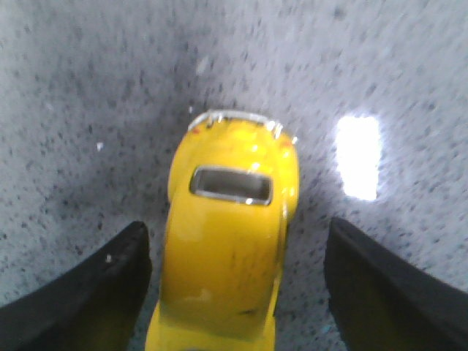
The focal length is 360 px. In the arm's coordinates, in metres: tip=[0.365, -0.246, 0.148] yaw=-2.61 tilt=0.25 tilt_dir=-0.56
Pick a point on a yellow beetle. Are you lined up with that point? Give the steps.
Yellow beetle: pixel (232, 190)
Where the gripper would land: (233, 263)
Error right in the picture ≈ -0.001 m
Error up in the picture ≈ 0.026 m
Picture right, in the arm's axes = (cos(yaw), sin(yaw)) = (cos(-2.61), sin(-2.61)) = (-0.862, -0.507)
Picture up, in the arm's axes = (-sin(yaw), cos(yaw)) = (0.507, -0.862)
Move = error right · picture right + error up · picture up = -0.001 · (-0.862, -0.507) + 0.026 · (0.507, -0.862) = (0.014, -0.022) m
Goal = tip + move = (0.365, -0.246) + (0.014, -0.022) = (0.379, -0.268) m
Length of the move = √(0.014² + (-0.022)²) = 0.026 m
Lined up (within 0.02 m)? 0.026 ≥ 0.02, so no
